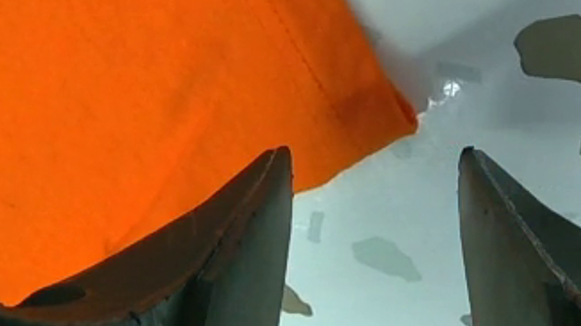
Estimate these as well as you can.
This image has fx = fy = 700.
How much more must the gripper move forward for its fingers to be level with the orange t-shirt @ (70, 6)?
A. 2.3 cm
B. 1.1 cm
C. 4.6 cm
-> C
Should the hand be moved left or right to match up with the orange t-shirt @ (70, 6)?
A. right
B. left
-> B
